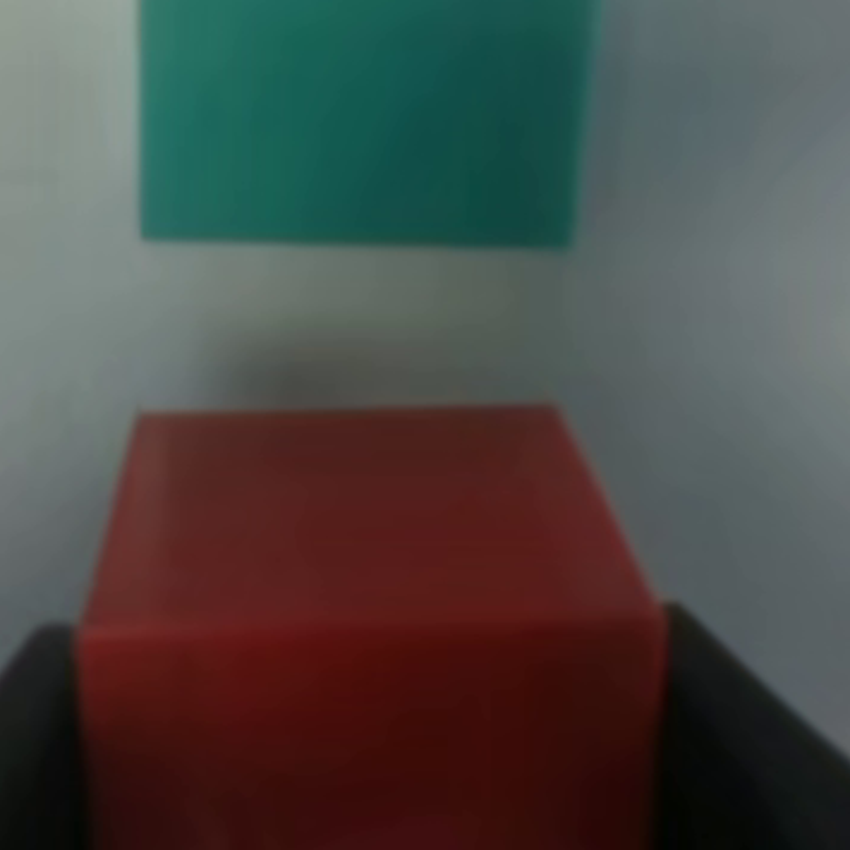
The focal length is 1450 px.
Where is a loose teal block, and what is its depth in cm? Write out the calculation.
Pixel: (362, 1)
Edge pixels: (138, 1), (598, 14)
Span in pixels = √((598 − 138)² + (14 − 1)²) = 460 px
True span ≈ 5.2 cm
Depth = focal length × true span ÷ span in pixels = 1450 × 5.2 ÷ 460 = 16.4 cm
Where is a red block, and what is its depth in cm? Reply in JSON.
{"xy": [367, 606], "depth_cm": 10.7}
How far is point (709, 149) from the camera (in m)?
0.173
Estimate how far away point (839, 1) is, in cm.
16.9
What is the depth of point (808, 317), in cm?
18.0
